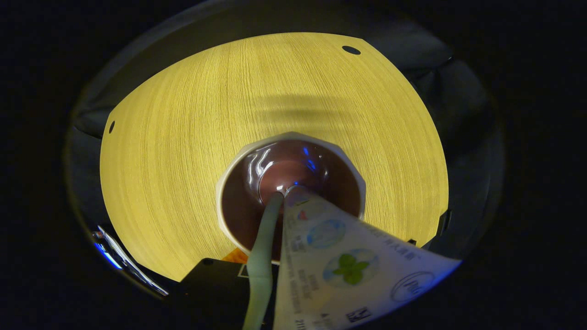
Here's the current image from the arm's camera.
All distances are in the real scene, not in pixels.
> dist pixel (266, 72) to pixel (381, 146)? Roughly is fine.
0.18 metres
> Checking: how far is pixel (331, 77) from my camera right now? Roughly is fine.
0.15 metres
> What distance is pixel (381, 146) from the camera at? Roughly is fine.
0.16 metres
